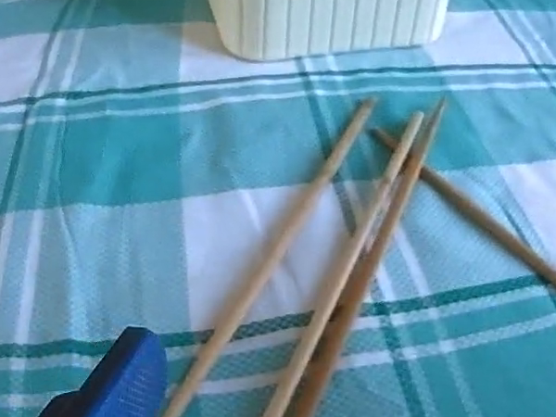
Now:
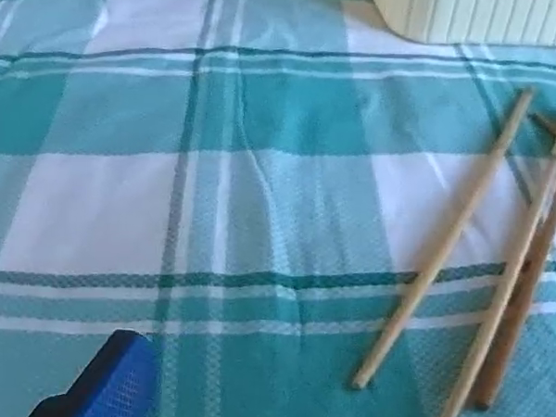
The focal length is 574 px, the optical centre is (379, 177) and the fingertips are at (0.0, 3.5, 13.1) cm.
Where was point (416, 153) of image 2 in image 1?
[230, 191]
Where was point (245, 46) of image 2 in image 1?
[74, 90]
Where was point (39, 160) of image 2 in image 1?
out of view
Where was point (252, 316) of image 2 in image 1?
[49, 387]
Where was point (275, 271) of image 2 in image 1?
[72, 339]
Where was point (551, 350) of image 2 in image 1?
[363, 410]
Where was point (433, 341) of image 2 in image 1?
[229, 406]
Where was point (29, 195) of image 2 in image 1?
out of view
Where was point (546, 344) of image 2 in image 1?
[356, 403]
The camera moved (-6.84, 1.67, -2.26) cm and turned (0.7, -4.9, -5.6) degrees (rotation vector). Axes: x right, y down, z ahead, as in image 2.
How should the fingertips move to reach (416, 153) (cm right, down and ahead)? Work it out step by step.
In image 1: (230, 191)
Lens distortion: small
With the camera's turn undone = (230, 191) rotated by (-0.7, 4.9, 5.6) degrees = (280, 186)
Shift in x = 280 − 416 = -136 px
Pixels from centre = 280 − 379 = -99 px
Depth = (focal length × move right − pixels from centre × move ahead) ÷ shift = (574 × (-6.84) − (-99) × (-2.26)) ÷ (-136) = (-3926.16 − 223.74) ÷ (-136) = -4149.9 ÷ (-136) = 30.5 cm
Right of the camera = (x − centre x) × depth ÷ focal length = (416 − 379) × 30.5 ÷ 574 = 2.0 cm
Down from the camera = (y − centre y) × depth ÷ focal length = (153 − 177) × 30.5 ÷ 574 = -1.3 cm
From the fingertips = (right, down, depth) − fingertips = (2.0, -1.3, 30.5) − (0.0, 3.5, 13.1) = (2.0, -4.8, 17.4) cm
Between the fingers? no
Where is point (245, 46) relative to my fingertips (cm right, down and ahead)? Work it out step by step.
In image 1: (74, 90)
Lens distortion: too large to triangulate
Depth by eye ≈ 35.1 cm
Right of the camera ≈ -8.5 cm
Down from the camera ≈ -8.3 cm
From the fingertips = (right, down, depth) − fingertips = (-8.5, -8.3, 35.1) − (0.0, 3.5, 13.1) = (-8.5, -11.8, 22.0) cm
Between the fingers? no
